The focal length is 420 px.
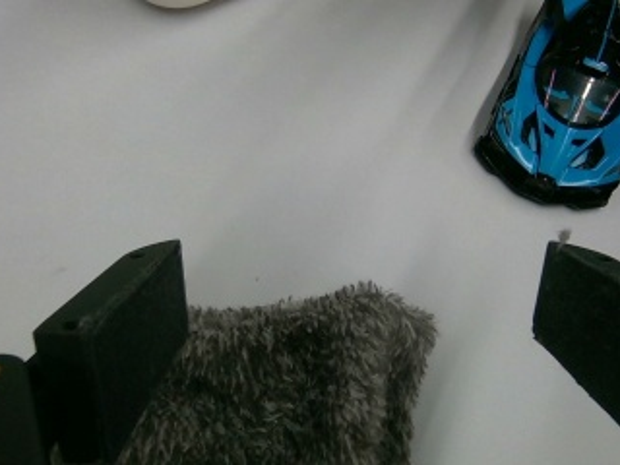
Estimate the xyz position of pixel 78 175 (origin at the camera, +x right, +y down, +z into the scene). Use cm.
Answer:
(-10.9, -2.7, 20.1)

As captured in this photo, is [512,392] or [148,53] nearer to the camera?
[512,392]

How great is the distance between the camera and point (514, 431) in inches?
6.01

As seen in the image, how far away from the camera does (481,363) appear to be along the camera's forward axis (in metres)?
0.164

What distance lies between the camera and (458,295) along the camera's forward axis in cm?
17.7

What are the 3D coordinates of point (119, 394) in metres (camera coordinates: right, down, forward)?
(-0.031, 0.026, 0.068)

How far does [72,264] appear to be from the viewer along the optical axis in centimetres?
18.0

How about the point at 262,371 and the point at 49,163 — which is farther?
the point at 49,163

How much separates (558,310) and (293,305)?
0.075m

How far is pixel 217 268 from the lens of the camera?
0.591 ft

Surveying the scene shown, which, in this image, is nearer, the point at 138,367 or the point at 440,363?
the point at 138,367

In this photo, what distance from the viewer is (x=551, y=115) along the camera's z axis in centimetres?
19.4

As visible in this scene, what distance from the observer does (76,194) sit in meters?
0.196

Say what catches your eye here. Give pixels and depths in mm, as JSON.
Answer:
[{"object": "car", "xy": [578, 107], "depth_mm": 195}, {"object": "cloth", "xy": [289, 388], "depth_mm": 126}]

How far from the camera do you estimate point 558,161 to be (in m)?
0.187

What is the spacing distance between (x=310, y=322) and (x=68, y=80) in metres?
0.198

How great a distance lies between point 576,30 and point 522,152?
3.03 inches

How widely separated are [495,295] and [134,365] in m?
0.151
